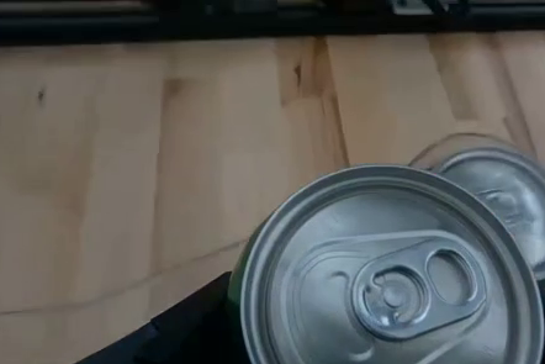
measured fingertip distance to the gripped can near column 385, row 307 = 3.4 cm.
